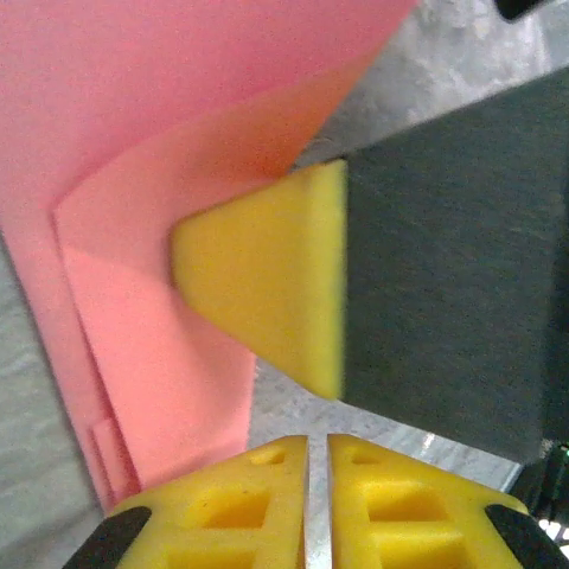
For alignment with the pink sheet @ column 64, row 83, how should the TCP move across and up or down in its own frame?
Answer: 1.6 inches to the left, 2.7 inches up
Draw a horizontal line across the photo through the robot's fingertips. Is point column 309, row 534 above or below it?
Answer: below
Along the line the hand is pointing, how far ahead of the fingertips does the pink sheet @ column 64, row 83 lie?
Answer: 0.4 inches
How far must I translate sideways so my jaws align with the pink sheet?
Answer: 1.6 inches to the left
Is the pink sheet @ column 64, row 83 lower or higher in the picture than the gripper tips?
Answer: higher
